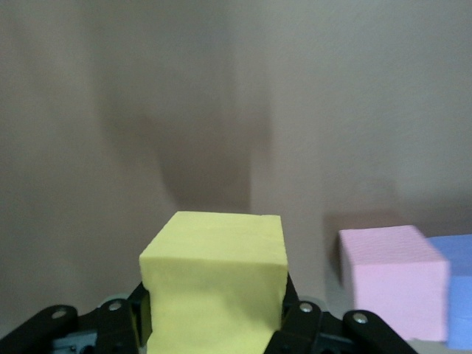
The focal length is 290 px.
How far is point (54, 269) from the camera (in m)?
0.32
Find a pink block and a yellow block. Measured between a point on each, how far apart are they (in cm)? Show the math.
Pink block: pixel (395, 276), depth ~ 19.6 cm
Yellow block: pixel (214, 267), depth ~ 11.8 cm
Gap in the image plane ~ 12.2 cm
Depth gap = 19.6 - 11.8 = 7.8 cm
Total distance = sqrt(gap in the image plane**2 + depth gap**2) = sqrt(12.2**2 + 7.8**2) = 14.5 cm
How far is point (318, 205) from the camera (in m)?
0.25
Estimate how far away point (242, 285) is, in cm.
11.9
